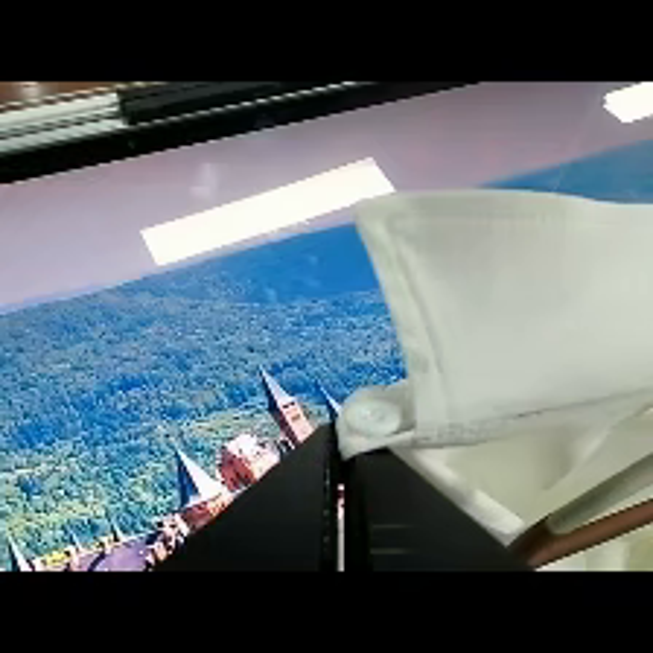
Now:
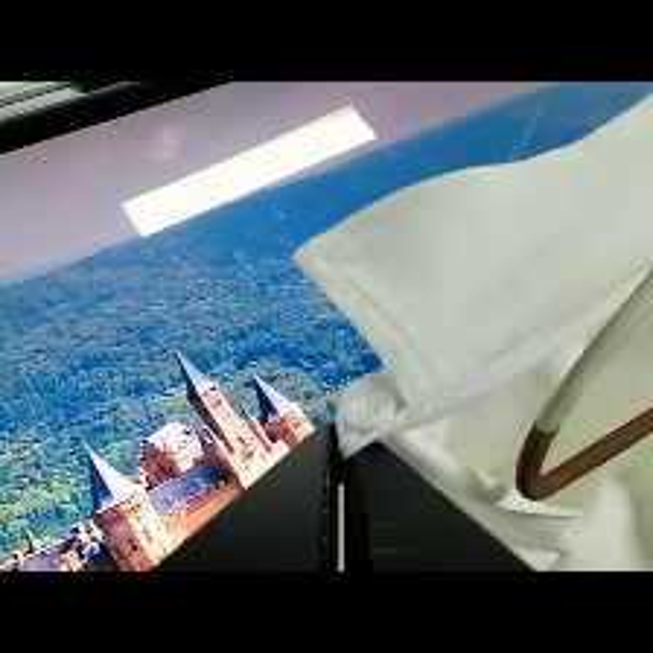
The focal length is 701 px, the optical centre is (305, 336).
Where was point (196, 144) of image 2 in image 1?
[238, 183]
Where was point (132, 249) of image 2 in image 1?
[173, 278]
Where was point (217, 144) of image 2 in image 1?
[258, 184]
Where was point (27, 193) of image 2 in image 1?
[73, 217]
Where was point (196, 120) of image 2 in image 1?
[239, 160]
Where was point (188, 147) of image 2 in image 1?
[229, 185]
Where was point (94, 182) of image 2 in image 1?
[138, 211]
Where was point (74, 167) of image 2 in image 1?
[119, 195]
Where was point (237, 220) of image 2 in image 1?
[275, 258]
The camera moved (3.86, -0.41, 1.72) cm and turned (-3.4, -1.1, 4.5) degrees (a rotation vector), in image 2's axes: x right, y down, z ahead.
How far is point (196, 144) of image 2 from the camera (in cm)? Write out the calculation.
Match in image 1: (238, 183)
Lens distortion: small
With the camera's turn undone = (238, 183) rotated by (3.4, 1.1, -4.5) degrees = (237, 144)
Parallax in x = 237 - 196 = 41 px
Pixels from centre = 237 - 305 = -68 px
Depth = (focal length * move right - pixels from centre * move ahead) / parallax = (701 * 3.86 - (-68) * 1.72) / 41 = (2705.86 - (-116.96)) / 41 = 2822.82 / 41 = 68.8 cm
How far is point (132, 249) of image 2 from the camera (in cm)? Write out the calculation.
Match in image 1: (173, 278)
Lens distortion: small
With the camera's turn undone = (173, 278) rotated by (3.4, 1.1, -4.5) degrees = (180, 246)
Parallax in x = 180 - 132 = 48 px
Pixels from centre = 180 - 305 = -125 px
Depth = (focal length * move right - pixels from centre * move ahead) / parallax = (701 * 3.86 - (-125) * 1.72) / 48 = (2705.86 - (-215)) / 48 = 2920.86 / 48 = 60.9 cm
